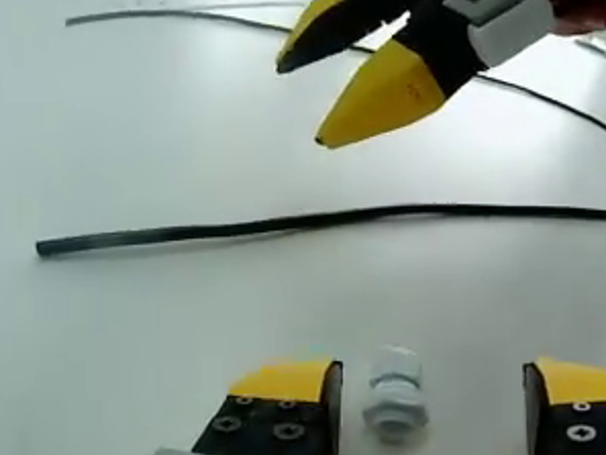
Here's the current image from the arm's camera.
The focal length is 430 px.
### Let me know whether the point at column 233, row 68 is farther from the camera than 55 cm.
No

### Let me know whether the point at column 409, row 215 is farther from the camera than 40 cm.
No

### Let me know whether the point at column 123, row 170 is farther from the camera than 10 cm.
Yes

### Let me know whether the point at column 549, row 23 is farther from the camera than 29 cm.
No

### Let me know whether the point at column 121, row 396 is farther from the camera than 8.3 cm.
Yes

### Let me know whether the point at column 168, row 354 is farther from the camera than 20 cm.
No

